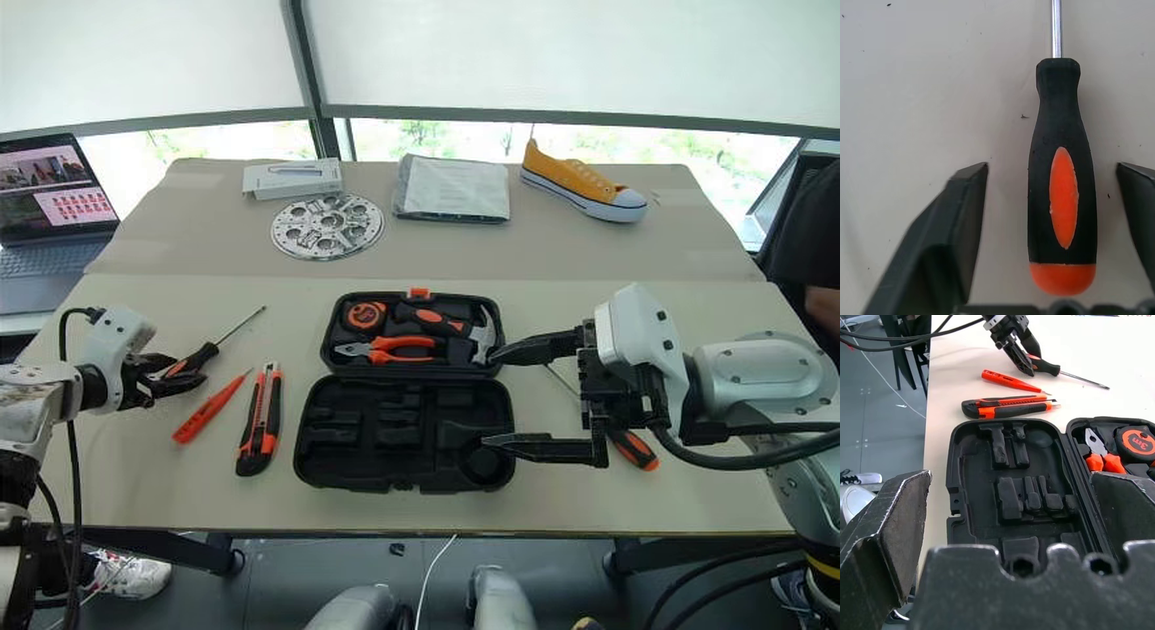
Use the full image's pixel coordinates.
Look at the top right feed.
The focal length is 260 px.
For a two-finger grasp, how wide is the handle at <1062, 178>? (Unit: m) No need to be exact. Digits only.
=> 0.02
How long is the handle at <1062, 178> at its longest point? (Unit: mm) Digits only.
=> 81
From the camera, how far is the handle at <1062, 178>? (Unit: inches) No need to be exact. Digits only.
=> 3
